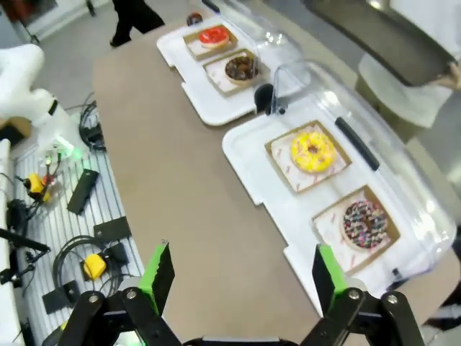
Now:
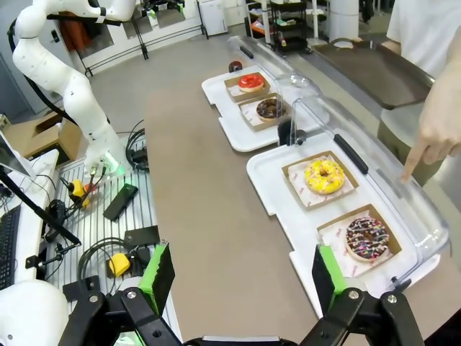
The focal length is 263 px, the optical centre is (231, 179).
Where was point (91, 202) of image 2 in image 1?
[51, 195]
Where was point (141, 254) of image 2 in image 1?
[116, 252]
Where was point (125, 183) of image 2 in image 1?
[84, 168]
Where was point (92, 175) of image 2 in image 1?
[48, 165]
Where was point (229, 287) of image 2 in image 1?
[221, 291]
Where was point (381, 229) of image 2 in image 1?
[379, 215]
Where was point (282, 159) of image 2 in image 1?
[262, 133]
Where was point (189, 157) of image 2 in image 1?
[152, 136]
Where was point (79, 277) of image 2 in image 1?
[56, 285]
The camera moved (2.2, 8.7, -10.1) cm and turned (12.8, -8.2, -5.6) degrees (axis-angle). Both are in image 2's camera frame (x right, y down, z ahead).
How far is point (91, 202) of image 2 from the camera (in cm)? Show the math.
Match in image 1: (51, 195)
Lens distortion: too large to triangulate
Depth ≈ 90.8 cm
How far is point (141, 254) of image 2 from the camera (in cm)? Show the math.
Match in image 1: (116, 252)
Lens distortion: too large to triangulate
Depth ≈ 72.4 cm
